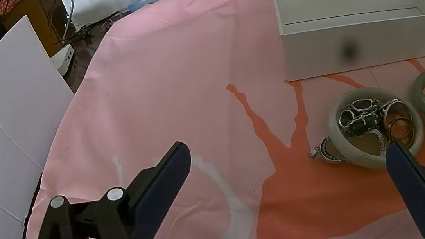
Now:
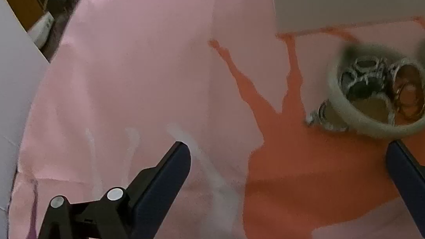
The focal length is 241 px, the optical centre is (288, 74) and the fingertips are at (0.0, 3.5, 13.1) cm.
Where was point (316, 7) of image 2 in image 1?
[319, 58]
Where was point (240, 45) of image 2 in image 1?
[254, 90]
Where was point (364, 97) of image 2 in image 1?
[360, 134]
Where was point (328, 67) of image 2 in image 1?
[329, 109]
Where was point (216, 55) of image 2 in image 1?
[234, 98]
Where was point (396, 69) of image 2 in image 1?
[387, 107]
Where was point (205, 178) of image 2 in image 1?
[225, 200]
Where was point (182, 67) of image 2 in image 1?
[203, 107]
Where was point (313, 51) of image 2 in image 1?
[317, 95]
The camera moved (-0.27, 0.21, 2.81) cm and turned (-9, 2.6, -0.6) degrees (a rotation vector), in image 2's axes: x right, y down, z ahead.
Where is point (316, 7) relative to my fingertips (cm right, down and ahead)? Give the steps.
Same point in image 1: (319, 58)
Lens distortion: small
With the camera's turn undone = (319, 58) rotated by (9, -2.6, 0.6) degrees = (309, 20)
Disparity in y = 20 - 7 = 13 px
Pixels from centre = 20 - 74 = -54 px
Depth = (focal length * move down - pixels from centre * move ahead) / disparity = (241 * 0.21 - (-54) * 2.81) / 13 = (50.61 - (-151.74)) / 13 = 202.35 / 13 = 15.6 cm
Right of the camera ~ 1.9 cm
Down from the camera ~ -4.5 cm
From the fingertips = (right, down, depth) - fingertips = (1.9, -4.5, 15.6) - (0.0, 3.5, 13.1) = (1.9, -8.0, 2.5) cm
Between the fingers? no
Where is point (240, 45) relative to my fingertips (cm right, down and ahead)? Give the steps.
Same point in image 1: (254, 90)
Lens distortion: small
With the camera's turn undone = (254, 90) rotated by (9, -2.6, 0.6) degrees = (243, 52)
Disparity in y = 52 - 45 = 7 px, too small to triangulate
Depth ~ 17.3 cm
Right of the camera ~ -3.6 cm
Down from the camera ~ -2.1 cm
From the fingertips = (right, down, depth) - fingertips = (-3.6, -2.1, 17.3) - (0.0, 3.5, 13.1) = (-3.6, -5.6, 4.2) cm
Between the fingers? no
